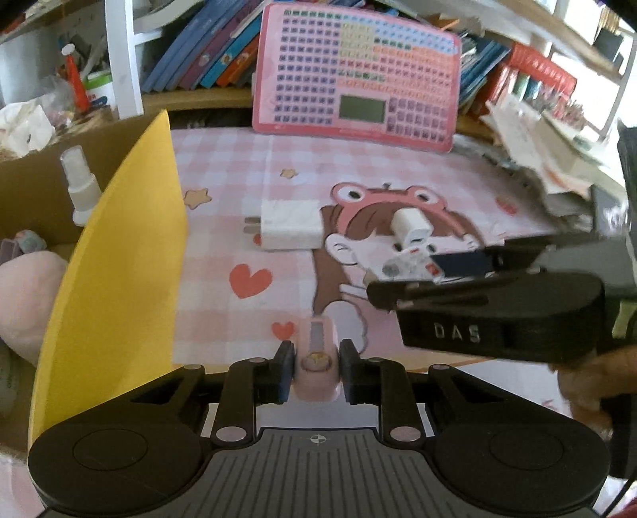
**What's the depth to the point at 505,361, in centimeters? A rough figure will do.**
about 21 cm

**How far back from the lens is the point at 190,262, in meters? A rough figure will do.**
about 0.23 m

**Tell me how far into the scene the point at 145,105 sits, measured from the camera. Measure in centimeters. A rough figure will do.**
about 38 cm

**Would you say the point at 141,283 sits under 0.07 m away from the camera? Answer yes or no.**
no

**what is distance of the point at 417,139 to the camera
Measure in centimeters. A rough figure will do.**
about 41 cm

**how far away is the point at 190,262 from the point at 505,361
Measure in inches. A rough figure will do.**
about 11 in

